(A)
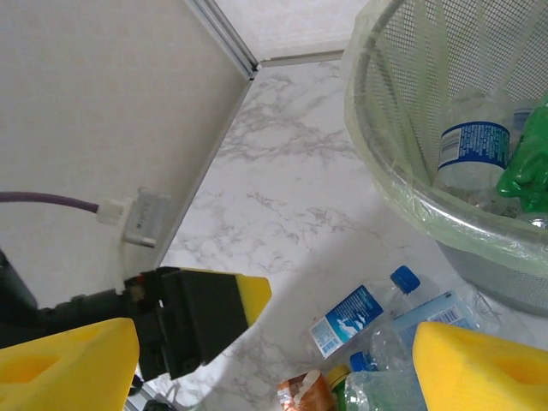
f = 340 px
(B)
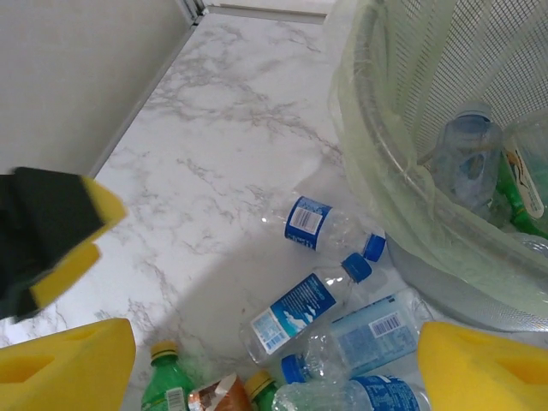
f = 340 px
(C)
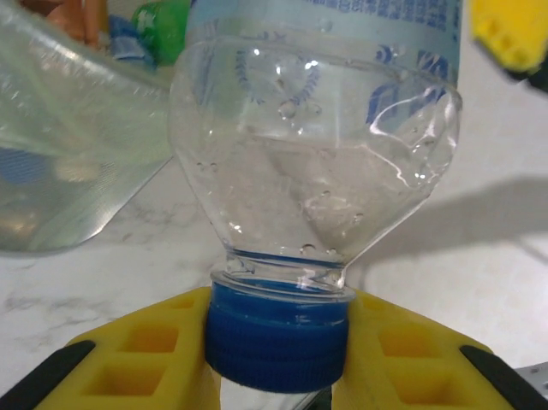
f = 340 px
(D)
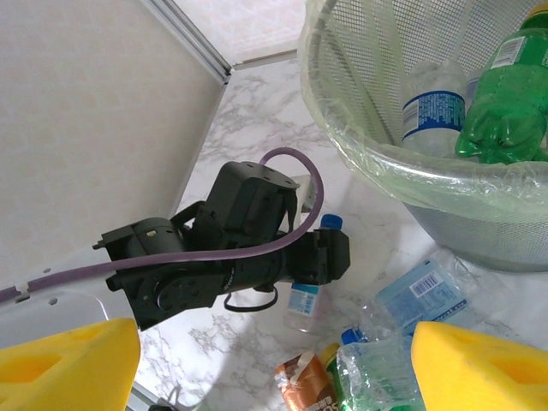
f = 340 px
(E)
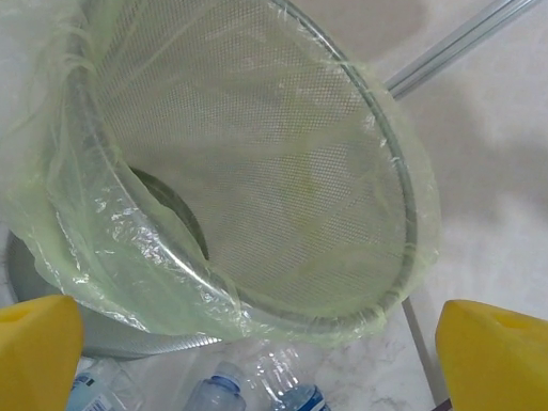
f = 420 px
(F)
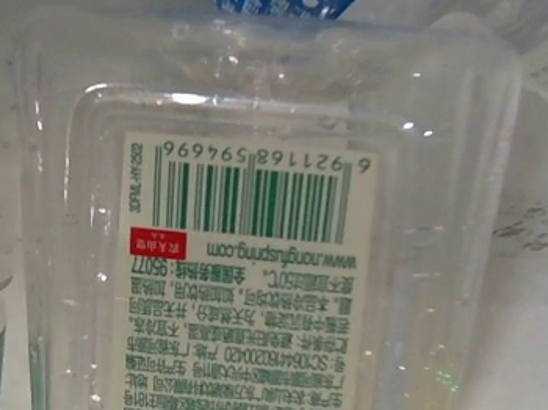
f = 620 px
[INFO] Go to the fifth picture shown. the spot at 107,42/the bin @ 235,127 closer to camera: The spot at 107,42.
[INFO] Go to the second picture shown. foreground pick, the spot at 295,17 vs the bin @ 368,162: The bin @ 368,162.
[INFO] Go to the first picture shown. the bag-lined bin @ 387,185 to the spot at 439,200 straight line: 0.033 m.
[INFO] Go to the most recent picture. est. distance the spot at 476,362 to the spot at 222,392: 0.081 m.
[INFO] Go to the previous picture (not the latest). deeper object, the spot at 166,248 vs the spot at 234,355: The spot at 234,355.
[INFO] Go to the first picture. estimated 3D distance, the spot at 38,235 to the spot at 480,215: 0.647 m.
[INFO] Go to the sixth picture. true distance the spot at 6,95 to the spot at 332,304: 0.090 m.
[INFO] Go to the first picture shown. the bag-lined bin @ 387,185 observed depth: 0.200 m.
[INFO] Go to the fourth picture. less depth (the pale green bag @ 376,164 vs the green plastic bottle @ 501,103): The pale green bag.
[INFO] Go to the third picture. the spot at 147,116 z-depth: 0.199 m.
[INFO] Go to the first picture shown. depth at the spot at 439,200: 0.174 m.
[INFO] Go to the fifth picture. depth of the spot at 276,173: 0.428 m.
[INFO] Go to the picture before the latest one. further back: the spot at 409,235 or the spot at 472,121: The spot at 472,121.
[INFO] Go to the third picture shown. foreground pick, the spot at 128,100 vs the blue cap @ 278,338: The blue cap @ 278,338.
